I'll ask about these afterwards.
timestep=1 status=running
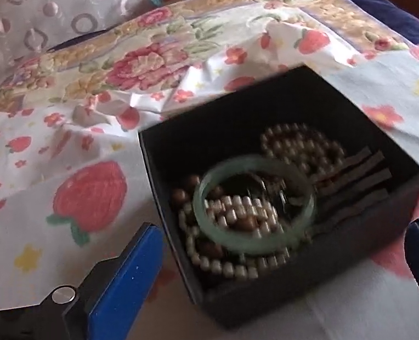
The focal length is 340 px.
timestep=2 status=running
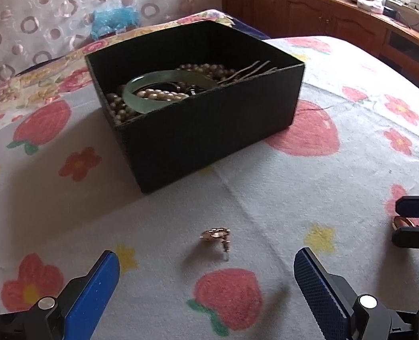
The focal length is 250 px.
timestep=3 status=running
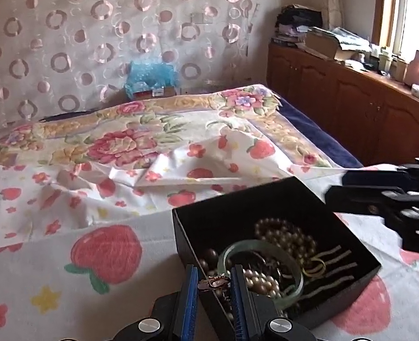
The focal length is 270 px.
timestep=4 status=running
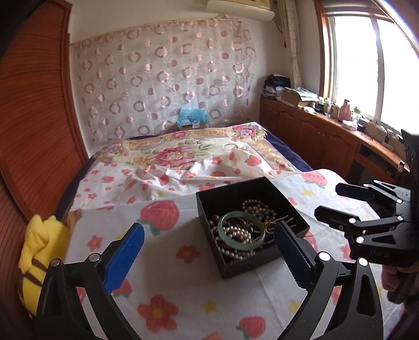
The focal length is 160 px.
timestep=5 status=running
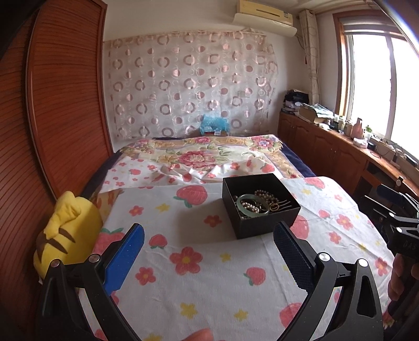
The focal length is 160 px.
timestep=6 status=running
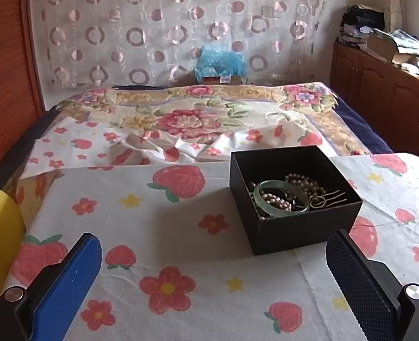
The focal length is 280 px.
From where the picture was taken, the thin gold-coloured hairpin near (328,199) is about three hundred twenty-seven millimetres away.
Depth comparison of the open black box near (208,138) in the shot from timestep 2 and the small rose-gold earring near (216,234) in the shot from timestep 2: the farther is the open black box.
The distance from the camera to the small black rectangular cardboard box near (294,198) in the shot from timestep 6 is three hundred forty-three millimetres.
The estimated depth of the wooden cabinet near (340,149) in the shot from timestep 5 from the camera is one thousand ninety-seven millimetres.
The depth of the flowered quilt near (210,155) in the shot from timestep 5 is one thousand two hundred thirty-six millimetres.
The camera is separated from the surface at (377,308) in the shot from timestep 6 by sixty-six millimetres.
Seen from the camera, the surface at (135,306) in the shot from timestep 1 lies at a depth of ninety-six millimetres.
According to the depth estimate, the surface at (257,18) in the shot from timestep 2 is one thousand six hundred twenty-three millimetres from the camera.
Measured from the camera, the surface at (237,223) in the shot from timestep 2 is one hundred thirty-six millimetres away.
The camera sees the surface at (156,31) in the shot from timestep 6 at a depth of one thousand eight hundred seventy-three millimetres.
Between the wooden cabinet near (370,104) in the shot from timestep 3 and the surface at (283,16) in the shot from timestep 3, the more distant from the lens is the surface at (283,16) in the shot from timestep 3.
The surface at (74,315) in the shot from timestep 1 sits seventy-five millimetres from the camera.
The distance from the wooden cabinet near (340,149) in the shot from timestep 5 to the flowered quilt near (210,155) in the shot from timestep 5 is one thousand two hundred seventeen millimetres.
